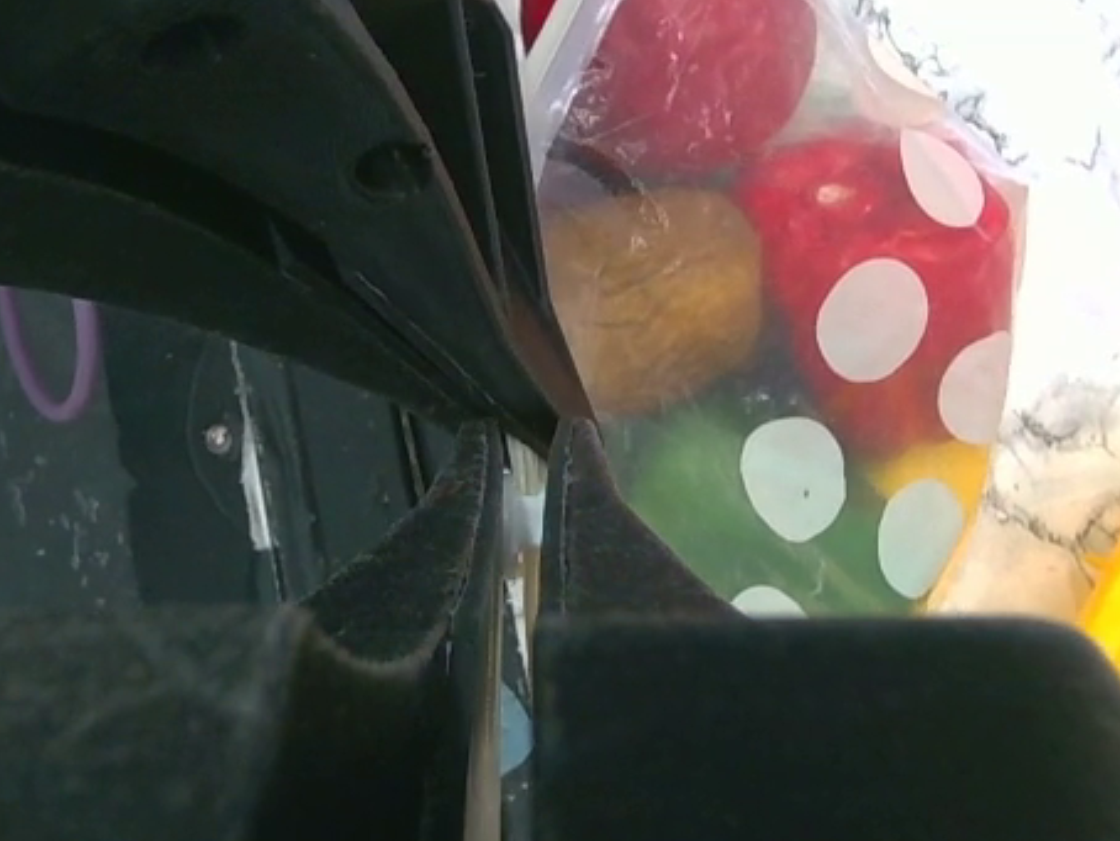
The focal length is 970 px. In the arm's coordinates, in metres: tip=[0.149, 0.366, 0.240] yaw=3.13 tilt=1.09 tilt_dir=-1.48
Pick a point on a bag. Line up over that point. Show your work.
Bag: at (783, 245)
Where the gripper would land: (675, 482)
Gap right in the image ≈ 0.039 m
Gap up in the image ≈ 0.044 m
Image right, in the arm's axes = (cos(yaw), sin(yaw)) = (cos(3.13), sin(3.13)) = (-1.000, 0.012)
Image up, in the arm's axes = (-sin(yaw), cos(yaw)) = (-0.012, -1.000)
Move = gap right · image right + gap up · image up = 0.039 · (-1.000, 0.012) + 0.044 · (-0.012, -1.000) = (-0.040, -0.044) m
New position = tip + move = (0.149, 0.366) + (-0.040, -0.044) = (0.109, 0.322) m
Length of the move = √((-0.040)² + (-0.044)²) = 0.059 m
Lined up to begin with (within 0.02 m)? 0.059 ≥ 0.02, so no
